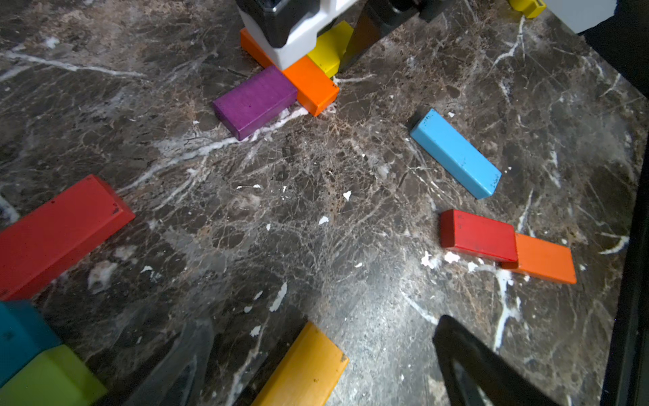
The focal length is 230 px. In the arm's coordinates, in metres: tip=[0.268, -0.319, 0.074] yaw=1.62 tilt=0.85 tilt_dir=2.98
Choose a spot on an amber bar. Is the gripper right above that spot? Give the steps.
Amber bar: pixel (301, 366)
Spot straight below the gripper: (298, 311)
Gap right in the picture ≈ 0.000 m
Gap up in the picture ≈ -0.024 m
Picture right, in the arm's axes = (cos(yaw), sin(yaw)) = (cos(1.62), sin(1.62)) = (-0.049, 0.999)
Picture up, in the arm's axes = (-sin(yaw), cos(yaw)) = (-0.999, -0.049)
Move = gap right · picture right + gap up · picture up = 0.000 · (-0.049, 0.999) + (-0.024) · (-0.999, -0.049) = (0.024, 0.001) m
Goal = tip + move = (0.268, -0.319) + (0.024, 0.001) = (0.292, -0.318) m
Distance to move = √(0.024² + 0.001²) = 0.024 m
Lined up (within 0.02 m)? 0.024 ≥ 0.02, so no
